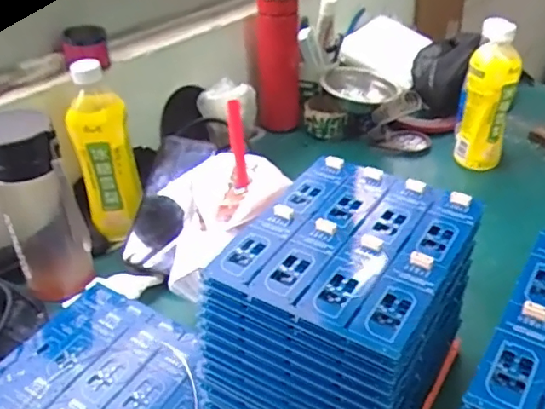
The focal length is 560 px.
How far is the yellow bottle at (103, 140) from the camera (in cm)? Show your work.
Edges: (83, 58), (119, 243)
Actual size ≈ 21.9 cm
Apparent size = √((119 - 83)² + (243 - 58)²) = 188 px
Depth = focal length · actual size / apparent size = 560 · 21.9 / 188 = 65.2 cm
